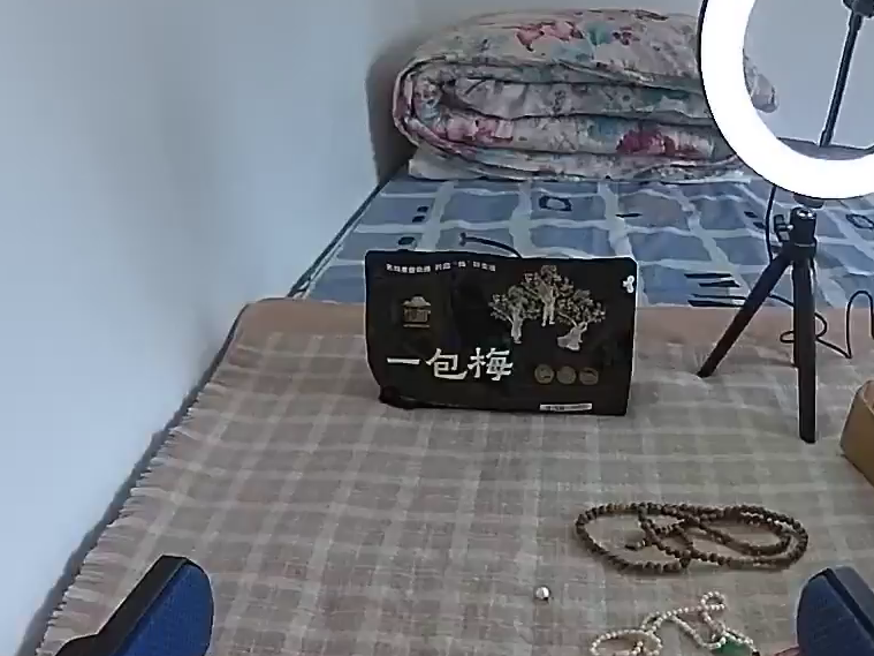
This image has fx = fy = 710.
1. Any idea how wide the black snack bag is?
Approximately 5.5 in.
2. What distance is the black snack bag from the camera at?
About 24.4 in.
3. How far does the green pendant lie from the point of view of this shot?
Maybe 16.0 in.
4. How far does the black snack bag extend at its longest?
About 9.3 in, I think.
